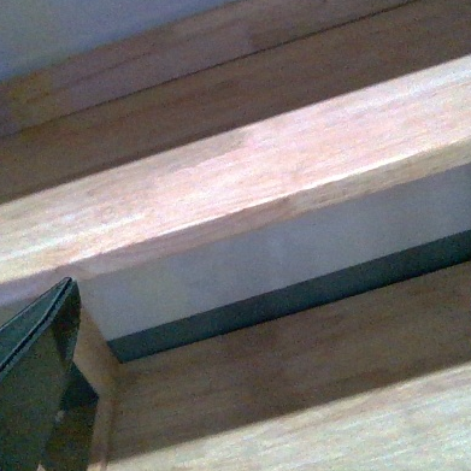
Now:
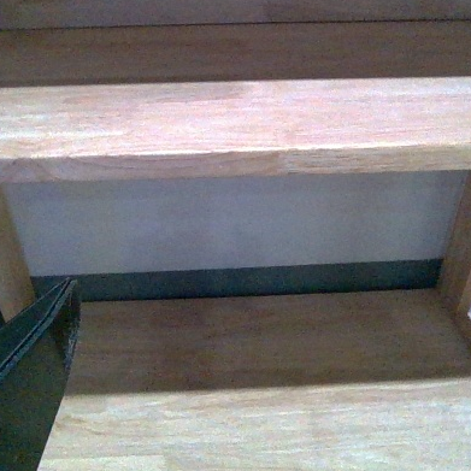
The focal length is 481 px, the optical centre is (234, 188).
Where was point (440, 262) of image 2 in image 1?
out of view
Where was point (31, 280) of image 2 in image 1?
[109, 345]
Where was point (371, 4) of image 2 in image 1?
[350, 4]
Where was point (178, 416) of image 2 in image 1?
[277, 443]
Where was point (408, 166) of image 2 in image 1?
[416, 175]
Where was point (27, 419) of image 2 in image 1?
on the gripper
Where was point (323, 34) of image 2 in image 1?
[310, 49]
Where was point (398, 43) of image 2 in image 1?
[384, 39]
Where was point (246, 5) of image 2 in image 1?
[231, 43]
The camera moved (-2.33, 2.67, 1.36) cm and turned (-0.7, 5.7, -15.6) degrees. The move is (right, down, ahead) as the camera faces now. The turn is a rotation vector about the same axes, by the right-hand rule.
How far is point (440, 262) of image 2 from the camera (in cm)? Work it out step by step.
In image 1: out of view, so can't triangulate
Depth ≈ 73.2 cm
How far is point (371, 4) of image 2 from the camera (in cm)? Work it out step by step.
In image 1: (350, 4)
Lens distortion: small
Without the rotation = (350, 4) rotated by (0.7, -5.7, 15.6) degrees = (346, 33)
Disparity in y = 33 - 4 = 29 px
Pixels from centre = 33 - 188 = -155 px
Depth = (focal length * move down - pixels from centre * move ahead) / disparity = (481 * 2.67 - (-155) * 1.36) / 29 = (1284.27 - (-210.8)) / 29 = 1495.07 / 29 = 51.6 cm
